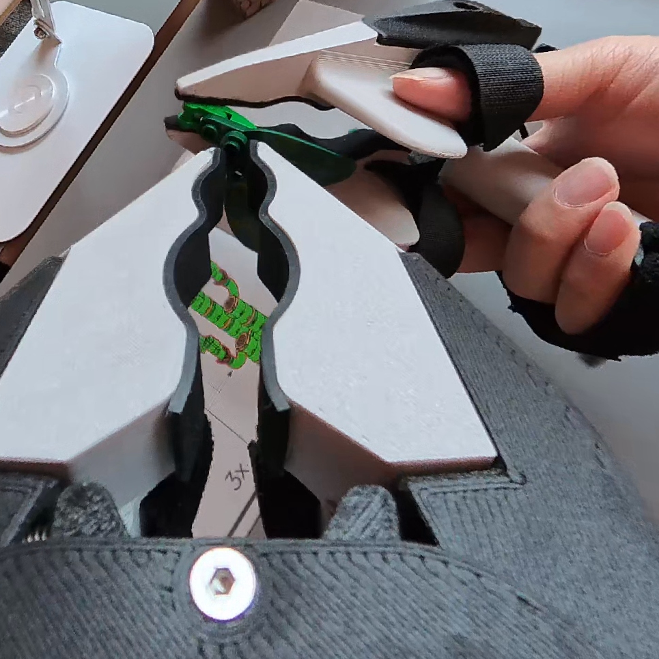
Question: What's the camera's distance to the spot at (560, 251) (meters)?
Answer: About 0.165 meters

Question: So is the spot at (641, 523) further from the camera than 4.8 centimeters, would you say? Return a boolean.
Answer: True

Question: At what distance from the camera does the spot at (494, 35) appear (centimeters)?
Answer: About 17.3 centimeters

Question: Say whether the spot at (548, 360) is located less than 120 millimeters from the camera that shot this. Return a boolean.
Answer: False

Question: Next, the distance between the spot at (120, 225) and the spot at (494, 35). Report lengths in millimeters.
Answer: About 143 millimeters

